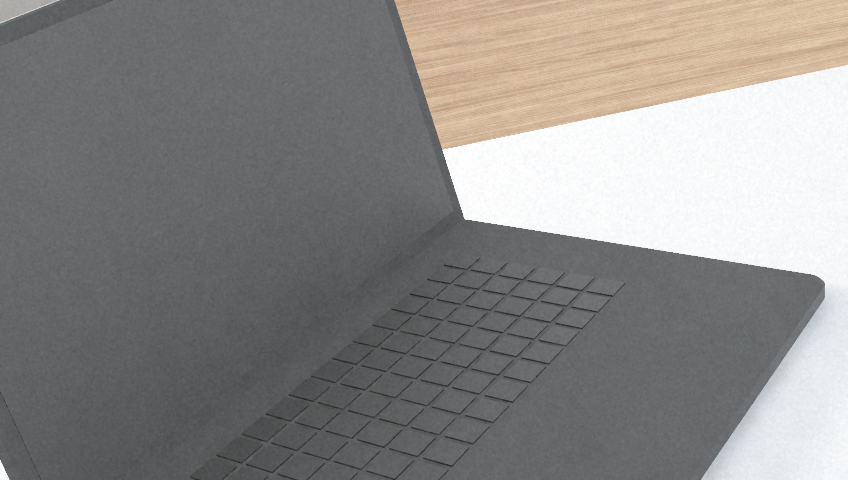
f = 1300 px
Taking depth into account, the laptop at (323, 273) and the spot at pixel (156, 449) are 0.149 metres apart.
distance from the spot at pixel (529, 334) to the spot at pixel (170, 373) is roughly 0.190 metres
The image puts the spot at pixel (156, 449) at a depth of 0.629 metres.
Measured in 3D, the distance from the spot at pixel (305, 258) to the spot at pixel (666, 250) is 0.224 metres.
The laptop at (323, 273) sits 0.729 metres from the camera.
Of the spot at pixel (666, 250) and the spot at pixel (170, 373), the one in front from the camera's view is the spot at pixel (170, 373).
